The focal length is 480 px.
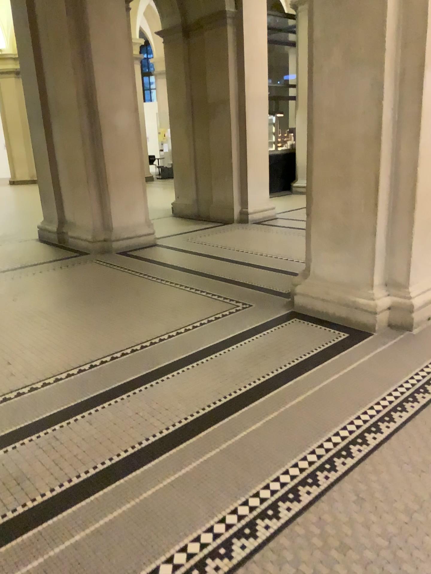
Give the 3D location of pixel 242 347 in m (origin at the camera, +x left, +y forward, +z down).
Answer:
(-0.19, 3.26, 0.46)

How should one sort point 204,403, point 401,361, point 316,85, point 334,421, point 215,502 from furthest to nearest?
point 316,85
point 401,361
point 204,403
point 334,421
point 215,502

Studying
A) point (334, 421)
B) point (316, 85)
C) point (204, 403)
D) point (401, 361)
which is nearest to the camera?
point (334, 421)

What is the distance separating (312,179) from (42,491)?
2.71 meters

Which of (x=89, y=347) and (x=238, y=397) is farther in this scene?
(x=89, y=347)

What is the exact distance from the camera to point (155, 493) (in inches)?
76.5

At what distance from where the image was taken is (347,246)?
11.5 ft

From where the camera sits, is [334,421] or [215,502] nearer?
[215,502]

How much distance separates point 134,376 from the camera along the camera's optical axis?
2.91m

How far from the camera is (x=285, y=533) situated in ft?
5.60

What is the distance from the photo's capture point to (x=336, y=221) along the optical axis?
353cm

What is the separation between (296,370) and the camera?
9.50ft

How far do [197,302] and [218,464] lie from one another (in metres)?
2.15

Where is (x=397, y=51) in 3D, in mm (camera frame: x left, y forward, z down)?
(-1162, 3021, -1458)

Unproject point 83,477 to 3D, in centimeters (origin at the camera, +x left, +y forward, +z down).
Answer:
(57, 204, 85)

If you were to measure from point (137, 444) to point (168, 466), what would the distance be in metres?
0.23

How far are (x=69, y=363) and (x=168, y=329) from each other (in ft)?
2.58

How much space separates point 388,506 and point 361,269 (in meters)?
1.95

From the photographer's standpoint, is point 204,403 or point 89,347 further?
point 89,347

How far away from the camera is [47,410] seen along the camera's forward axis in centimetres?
259

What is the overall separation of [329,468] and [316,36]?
2810mm

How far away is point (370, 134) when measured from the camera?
317 centimetres

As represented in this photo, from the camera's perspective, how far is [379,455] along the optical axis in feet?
6.93
